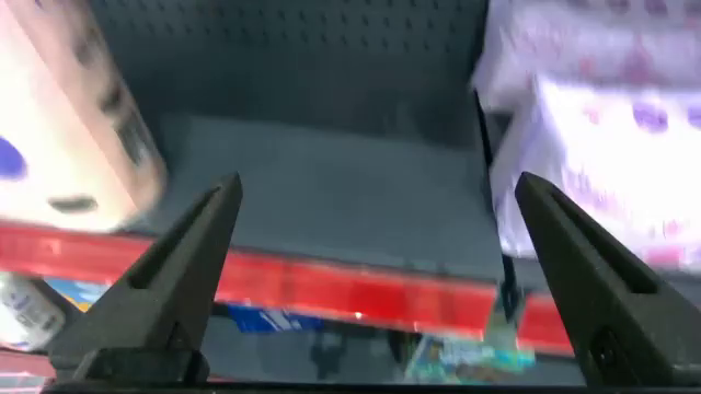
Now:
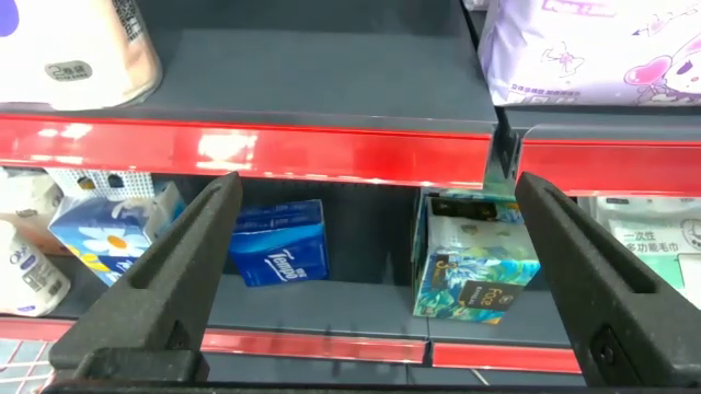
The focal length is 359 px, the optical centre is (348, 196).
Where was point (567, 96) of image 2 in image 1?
hidden
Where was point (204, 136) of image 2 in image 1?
hidden
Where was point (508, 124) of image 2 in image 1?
[515, 276]
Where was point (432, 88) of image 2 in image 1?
[439, 220]
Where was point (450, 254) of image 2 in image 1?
[445, 340]
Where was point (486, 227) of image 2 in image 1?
hidden
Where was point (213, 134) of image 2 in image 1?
hidden
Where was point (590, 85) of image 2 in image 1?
hidden
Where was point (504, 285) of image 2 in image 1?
[497, 367]
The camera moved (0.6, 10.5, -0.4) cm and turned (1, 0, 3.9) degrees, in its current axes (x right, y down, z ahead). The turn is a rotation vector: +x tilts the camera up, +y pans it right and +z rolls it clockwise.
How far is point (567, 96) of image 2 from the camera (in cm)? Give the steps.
In image 1: hidden, so can't triangulate
Depth ≈ 25.0 cm
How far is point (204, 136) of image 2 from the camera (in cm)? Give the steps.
In image 1: hidden, so can't triangulate
Depth ≈ 26.3 cm
